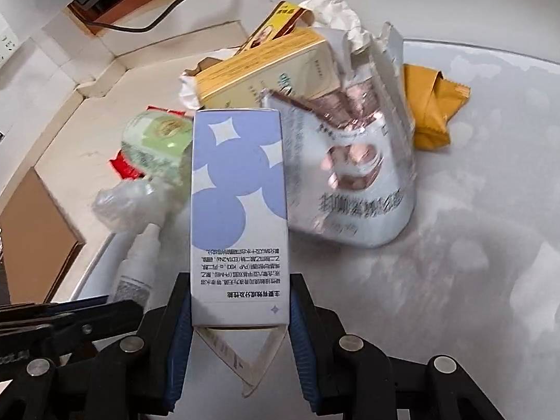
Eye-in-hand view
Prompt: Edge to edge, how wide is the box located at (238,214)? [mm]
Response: The box located at (238,214): about 35 millimetres.

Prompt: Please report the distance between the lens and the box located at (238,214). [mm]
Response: Its depth is about 119 millimetres.

